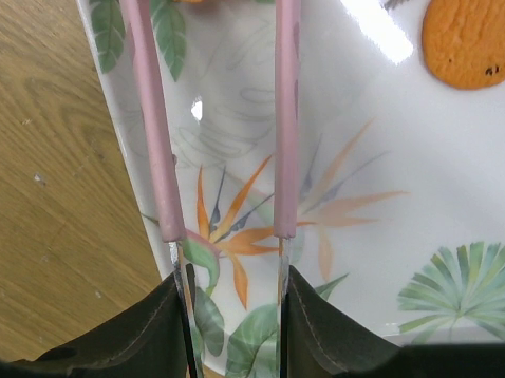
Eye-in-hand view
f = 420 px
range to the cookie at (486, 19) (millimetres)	136
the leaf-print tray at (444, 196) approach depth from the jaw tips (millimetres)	38
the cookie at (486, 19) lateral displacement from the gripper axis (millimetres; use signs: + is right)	84
